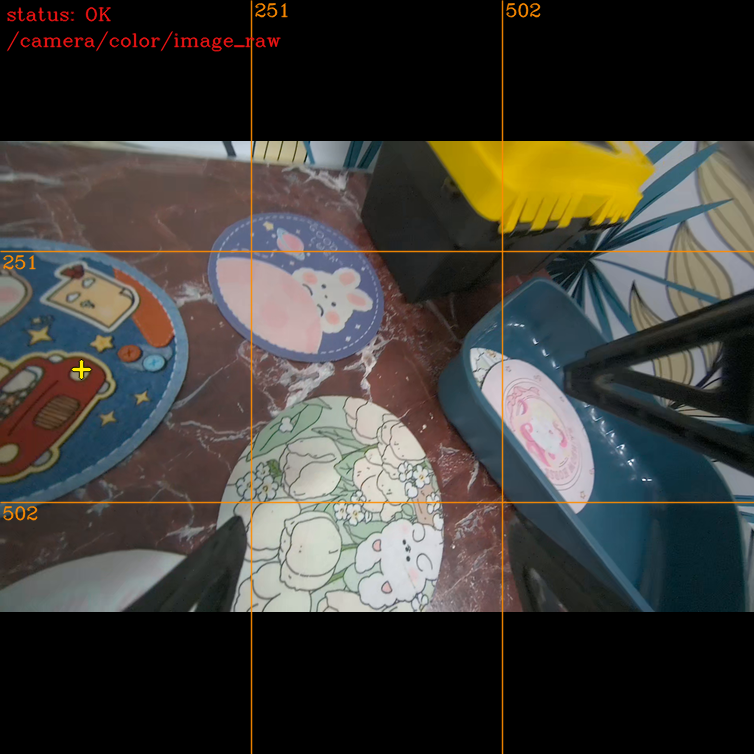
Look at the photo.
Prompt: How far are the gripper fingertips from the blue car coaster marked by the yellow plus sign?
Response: 0.223 meters

